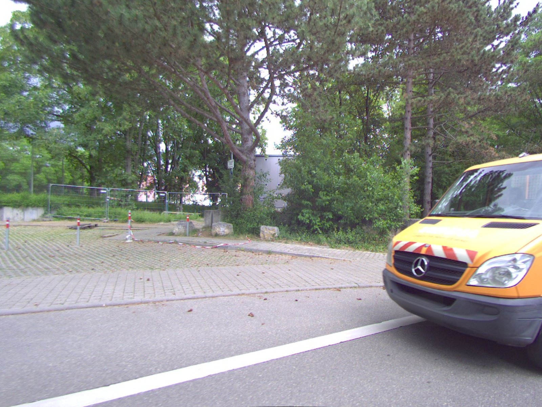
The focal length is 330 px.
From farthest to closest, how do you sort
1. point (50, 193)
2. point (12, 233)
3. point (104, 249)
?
1. point (50, 193)
2. point (12, 233)
3. point (104, 249)

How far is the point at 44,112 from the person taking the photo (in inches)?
851

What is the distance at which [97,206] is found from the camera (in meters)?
21.4

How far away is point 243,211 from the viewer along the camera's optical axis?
47.7 ft

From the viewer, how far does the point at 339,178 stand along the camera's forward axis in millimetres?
12647

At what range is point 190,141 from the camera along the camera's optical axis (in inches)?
1433

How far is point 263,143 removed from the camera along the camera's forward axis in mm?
42398

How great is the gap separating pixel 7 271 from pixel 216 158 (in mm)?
31050

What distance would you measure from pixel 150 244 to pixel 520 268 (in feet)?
33.2

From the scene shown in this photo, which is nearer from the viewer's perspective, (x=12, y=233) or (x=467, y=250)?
(x=467, y=250)

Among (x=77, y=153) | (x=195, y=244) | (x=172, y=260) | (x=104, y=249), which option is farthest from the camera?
(x=77, y=153)

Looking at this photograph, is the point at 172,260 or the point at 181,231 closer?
the point at 172,260

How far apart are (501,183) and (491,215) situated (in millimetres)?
1914

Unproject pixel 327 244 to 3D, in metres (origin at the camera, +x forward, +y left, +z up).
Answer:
(11.39, -1.95, -1.34)

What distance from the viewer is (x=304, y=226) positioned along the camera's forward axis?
524 inches

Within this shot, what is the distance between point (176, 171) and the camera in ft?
97.1

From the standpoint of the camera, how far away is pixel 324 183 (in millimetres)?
12855

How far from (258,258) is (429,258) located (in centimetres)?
545

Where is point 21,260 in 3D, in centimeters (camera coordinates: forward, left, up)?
(836, 596, -131)

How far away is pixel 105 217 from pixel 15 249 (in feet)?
37.7

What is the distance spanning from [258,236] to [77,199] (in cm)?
1667

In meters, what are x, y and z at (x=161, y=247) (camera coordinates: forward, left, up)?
(10.46, 3.37, -1.29)

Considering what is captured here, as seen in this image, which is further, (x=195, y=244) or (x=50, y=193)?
(x=50, y=193)
